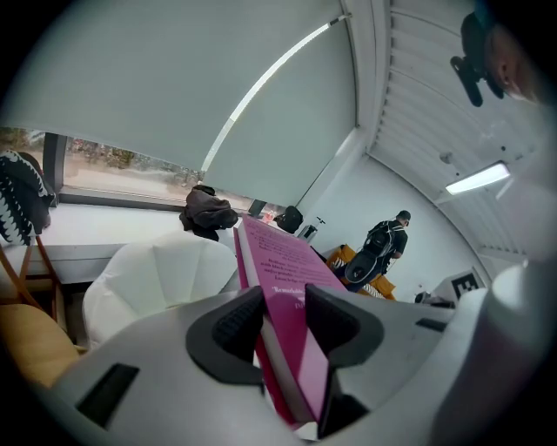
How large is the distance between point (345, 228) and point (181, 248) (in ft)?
9.411

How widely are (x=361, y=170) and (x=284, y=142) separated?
242.1 centimetres

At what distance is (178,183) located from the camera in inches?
32.50

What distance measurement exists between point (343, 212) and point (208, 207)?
2672 mm

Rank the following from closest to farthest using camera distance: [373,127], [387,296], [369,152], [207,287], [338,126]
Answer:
[207,287] → [338,126] → [373,127] → [387,296] → [369,152]

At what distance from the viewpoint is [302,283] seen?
12.9 cm

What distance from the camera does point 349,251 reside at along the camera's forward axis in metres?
2.368

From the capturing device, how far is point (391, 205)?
2336 mm

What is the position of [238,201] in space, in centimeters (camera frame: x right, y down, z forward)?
(-45.5, -22.1, 136.7)

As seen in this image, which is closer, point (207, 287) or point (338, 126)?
point (207, 287)

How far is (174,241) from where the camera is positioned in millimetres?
532

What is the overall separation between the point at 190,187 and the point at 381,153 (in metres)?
3.533

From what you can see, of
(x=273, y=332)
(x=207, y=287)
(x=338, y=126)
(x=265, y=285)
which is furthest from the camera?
(x=338, y=126)

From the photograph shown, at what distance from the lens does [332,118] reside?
1245 mm

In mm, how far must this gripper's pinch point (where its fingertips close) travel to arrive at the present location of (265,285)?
22

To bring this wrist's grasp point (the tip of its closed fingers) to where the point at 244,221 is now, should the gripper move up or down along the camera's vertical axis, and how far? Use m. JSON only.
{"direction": "up", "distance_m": 0.054}

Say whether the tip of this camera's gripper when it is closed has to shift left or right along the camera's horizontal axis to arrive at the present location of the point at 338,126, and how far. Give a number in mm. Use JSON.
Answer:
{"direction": "right", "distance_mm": 753}

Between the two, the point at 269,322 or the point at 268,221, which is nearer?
the point at 269,322

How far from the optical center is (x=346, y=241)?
2.685m

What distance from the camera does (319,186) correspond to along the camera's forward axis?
6.866ft

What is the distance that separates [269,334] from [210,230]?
2.919ft

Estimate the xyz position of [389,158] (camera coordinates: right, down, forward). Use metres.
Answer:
(2.413, -1.412, 2.270)

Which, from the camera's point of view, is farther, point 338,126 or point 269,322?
point 338,126

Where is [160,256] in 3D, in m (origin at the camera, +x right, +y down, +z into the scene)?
(-0.543, 0.155, 0.459)

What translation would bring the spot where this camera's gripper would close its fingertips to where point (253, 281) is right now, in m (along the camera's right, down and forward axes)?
(-0.033, 0.001, 0.002)

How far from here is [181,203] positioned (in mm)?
816

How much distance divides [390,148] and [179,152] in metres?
3.313
